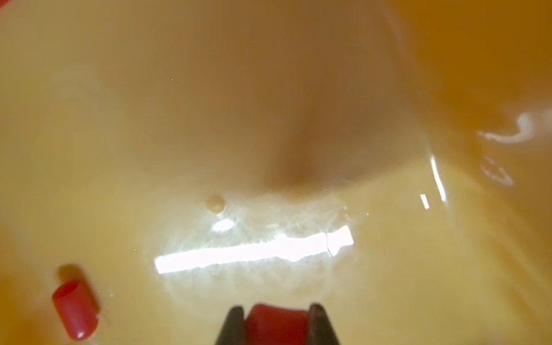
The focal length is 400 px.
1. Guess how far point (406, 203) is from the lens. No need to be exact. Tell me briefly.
It's 12 cm away.
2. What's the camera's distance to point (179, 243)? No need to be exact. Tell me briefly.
13 cm.
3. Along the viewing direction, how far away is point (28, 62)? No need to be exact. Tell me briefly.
It's roughly 11 cm from the lens.
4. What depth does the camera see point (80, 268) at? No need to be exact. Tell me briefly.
Somewhere near 14 cm.
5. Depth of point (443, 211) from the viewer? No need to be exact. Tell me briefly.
About 12 cm.
